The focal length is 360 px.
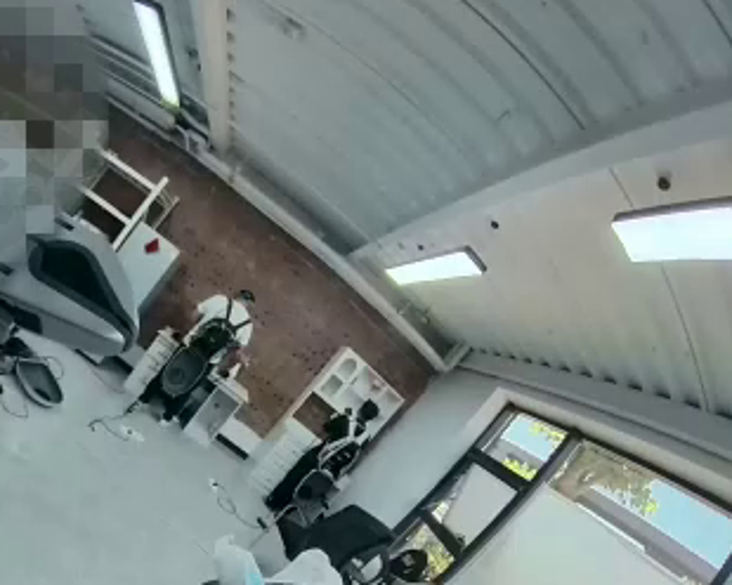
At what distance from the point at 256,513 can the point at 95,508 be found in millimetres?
1987

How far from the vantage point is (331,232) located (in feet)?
15.72

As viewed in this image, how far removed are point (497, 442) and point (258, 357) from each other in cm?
315.2

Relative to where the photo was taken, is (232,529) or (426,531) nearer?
(232,529)

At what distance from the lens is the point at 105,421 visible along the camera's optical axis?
7.936ft

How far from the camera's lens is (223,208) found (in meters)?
4.53

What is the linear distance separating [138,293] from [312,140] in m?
2.41

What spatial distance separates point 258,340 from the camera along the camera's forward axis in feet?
14.88

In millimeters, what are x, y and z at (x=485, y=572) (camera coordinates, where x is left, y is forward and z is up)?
(-1304, 2763, -2423)

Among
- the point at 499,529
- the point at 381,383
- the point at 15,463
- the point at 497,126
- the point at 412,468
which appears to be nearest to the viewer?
the point at 15,463

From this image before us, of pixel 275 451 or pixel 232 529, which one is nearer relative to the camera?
pixel 232 529

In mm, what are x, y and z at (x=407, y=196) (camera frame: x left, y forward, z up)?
(-364, 3297, 817)

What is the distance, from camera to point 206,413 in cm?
373.2

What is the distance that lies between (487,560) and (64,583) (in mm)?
3483

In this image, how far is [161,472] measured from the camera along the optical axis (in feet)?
7.88

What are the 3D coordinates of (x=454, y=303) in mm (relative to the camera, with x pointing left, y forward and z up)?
(-1003, 4314, -101)

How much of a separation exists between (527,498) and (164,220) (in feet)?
17.04

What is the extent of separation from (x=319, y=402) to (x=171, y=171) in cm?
366.4

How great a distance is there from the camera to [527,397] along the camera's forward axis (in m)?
3.88

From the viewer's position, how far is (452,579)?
2875mm

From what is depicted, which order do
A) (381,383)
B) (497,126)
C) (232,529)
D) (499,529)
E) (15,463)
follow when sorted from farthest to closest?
(381,383)
(499,529)
(232,529)
(497,126)
(15,463)

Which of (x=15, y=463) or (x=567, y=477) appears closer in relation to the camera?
(x=15, y=463)

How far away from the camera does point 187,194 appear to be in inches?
172.54
